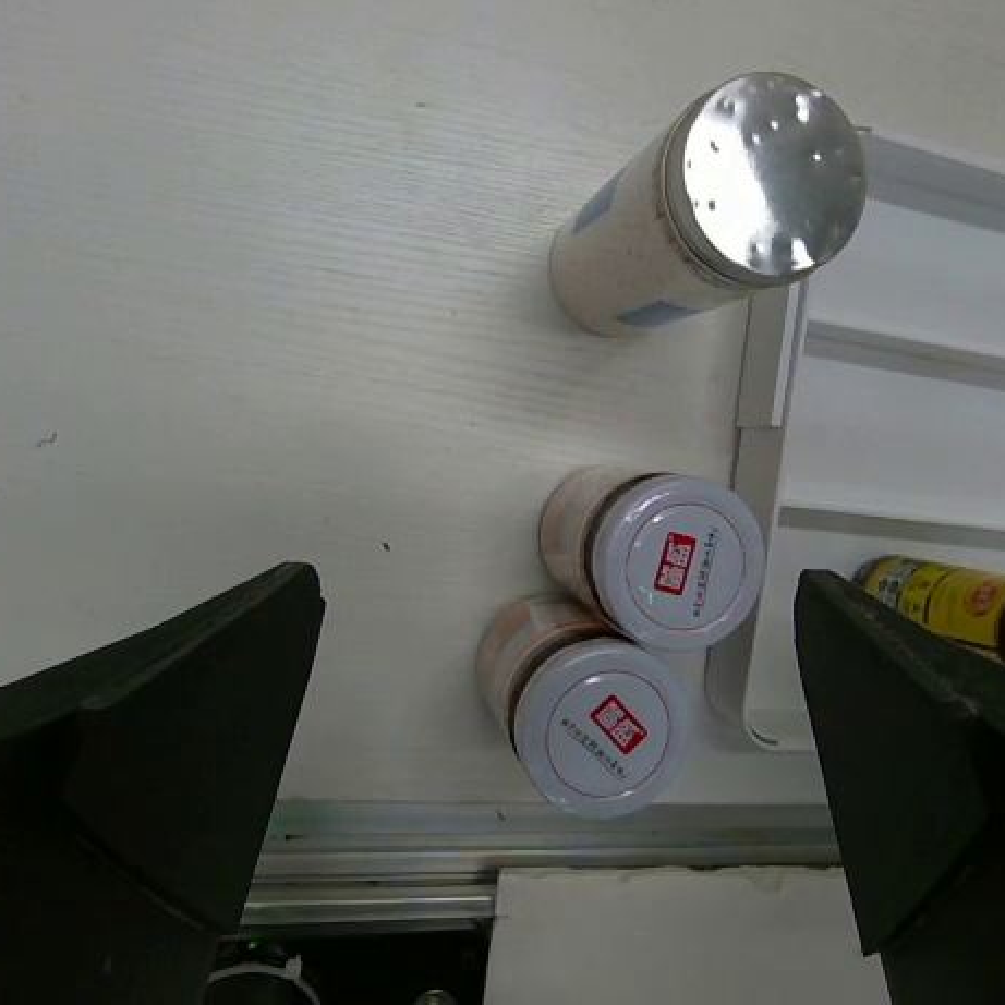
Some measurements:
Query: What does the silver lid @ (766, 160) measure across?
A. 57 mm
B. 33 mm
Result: A.
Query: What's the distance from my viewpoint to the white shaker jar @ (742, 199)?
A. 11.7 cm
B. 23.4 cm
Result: B.
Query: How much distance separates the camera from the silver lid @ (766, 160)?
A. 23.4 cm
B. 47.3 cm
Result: A.
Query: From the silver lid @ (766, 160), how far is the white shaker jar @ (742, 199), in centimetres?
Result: 1.3 cm.
